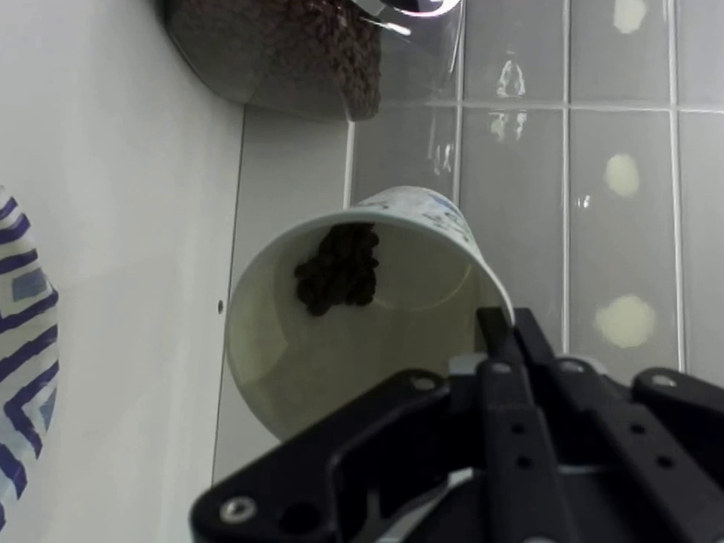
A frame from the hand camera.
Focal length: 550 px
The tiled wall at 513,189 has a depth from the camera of 0.50m.
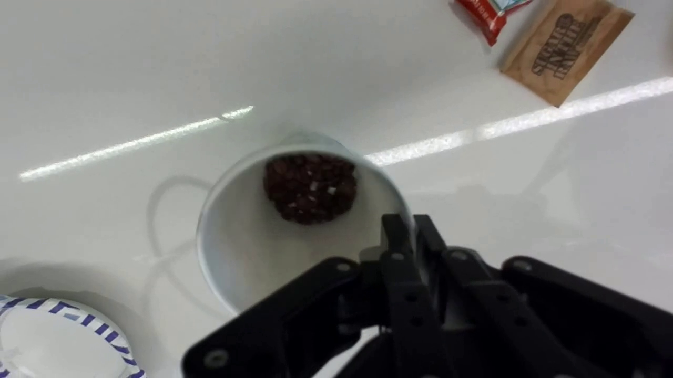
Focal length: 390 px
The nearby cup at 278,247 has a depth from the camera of 0.21m.
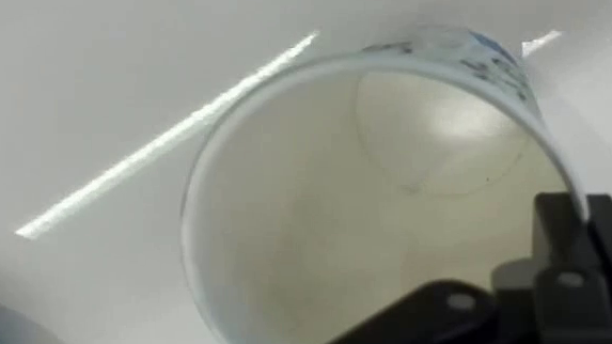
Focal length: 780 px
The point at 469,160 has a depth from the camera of 0.28m.
